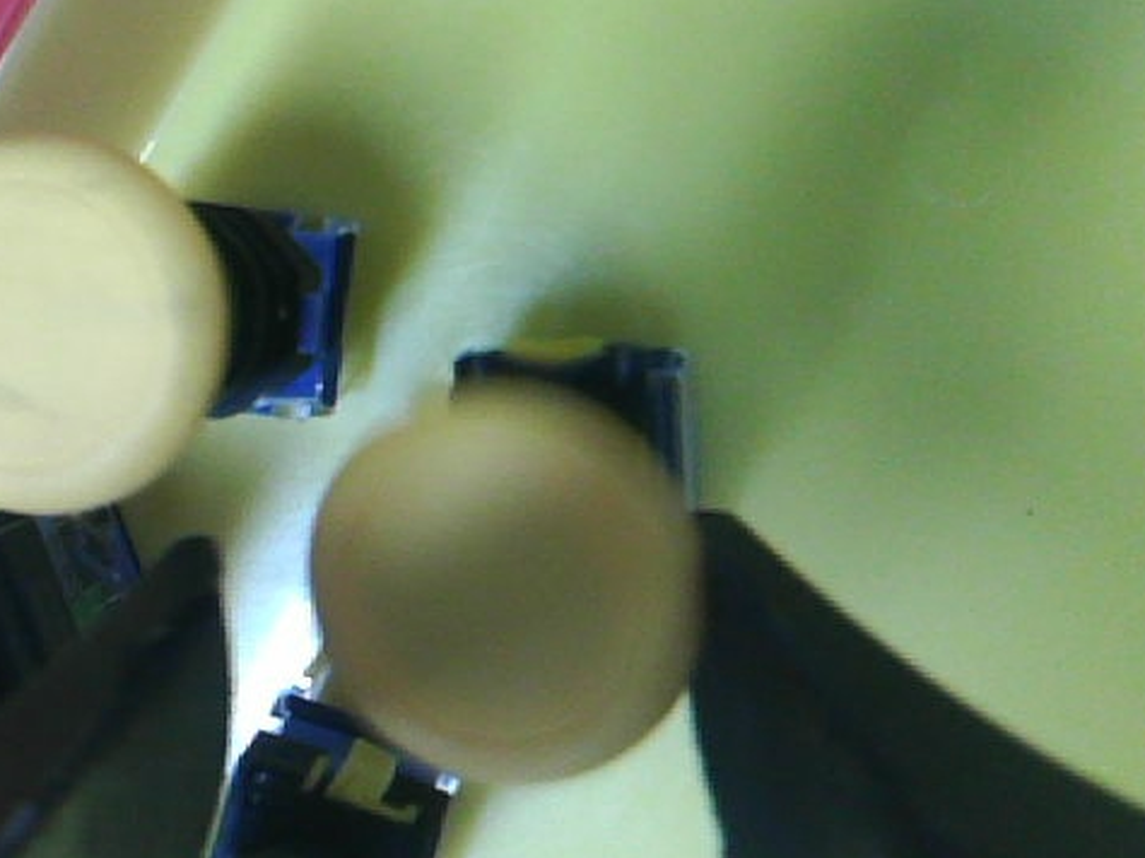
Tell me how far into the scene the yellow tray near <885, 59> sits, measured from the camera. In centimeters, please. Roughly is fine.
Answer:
around 18 cm
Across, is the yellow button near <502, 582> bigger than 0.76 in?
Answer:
yep
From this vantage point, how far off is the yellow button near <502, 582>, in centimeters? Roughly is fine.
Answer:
around 11 cm
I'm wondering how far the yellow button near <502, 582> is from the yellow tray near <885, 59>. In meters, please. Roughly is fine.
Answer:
around 0.11 m
